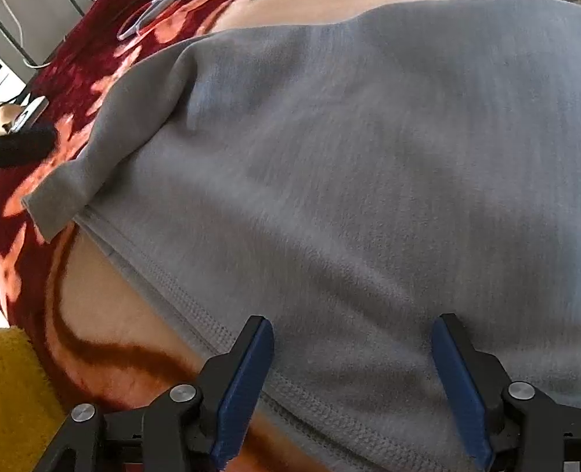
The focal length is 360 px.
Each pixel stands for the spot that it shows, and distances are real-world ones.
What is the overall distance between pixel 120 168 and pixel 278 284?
14.5 centimetres

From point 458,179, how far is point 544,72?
0.058 meters

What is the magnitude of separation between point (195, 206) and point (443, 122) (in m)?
0.116

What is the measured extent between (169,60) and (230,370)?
187 millimetres

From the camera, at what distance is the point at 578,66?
0.093 meters

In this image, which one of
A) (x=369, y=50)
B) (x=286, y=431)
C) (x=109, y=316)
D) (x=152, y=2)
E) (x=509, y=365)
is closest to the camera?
(x=509, y=365)

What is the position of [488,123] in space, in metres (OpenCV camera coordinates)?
(0.072, -0.042, 0.113)

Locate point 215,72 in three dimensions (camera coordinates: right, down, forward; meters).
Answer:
(-0.046, -0.092, 0.187)

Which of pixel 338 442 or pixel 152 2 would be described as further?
pixel 152 2

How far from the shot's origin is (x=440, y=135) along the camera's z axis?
12.2 cm

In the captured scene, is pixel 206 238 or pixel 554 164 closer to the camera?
pixel 554 164

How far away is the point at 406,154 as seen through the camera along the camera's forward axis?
12.8 centimetres

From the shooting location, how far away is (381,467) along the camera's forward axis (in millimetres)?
96

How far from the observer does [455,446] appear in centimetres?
8.8

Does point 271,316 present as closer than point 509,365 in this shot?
No

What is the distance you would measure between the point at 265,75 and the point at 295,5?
12.7 centimetres

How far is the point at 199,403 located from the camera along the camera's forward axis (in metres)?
0.078

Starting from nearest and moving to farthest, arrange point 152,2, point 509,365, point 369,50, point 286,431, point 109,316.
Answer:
point 509,365 < point 286,431 < point 369,50 < point 109,316 < point 152,2

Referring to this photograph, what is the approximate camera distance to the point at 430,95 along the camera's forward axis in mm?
130

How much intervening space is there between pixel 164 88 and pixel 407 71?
14.5 centimetres

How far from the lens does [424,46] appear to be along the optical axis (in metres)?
0.131

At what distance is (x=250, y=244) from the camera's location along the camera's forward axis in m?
0.145

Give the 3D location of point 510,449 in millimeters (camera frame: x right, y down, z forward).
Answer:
(44, 47, 55)
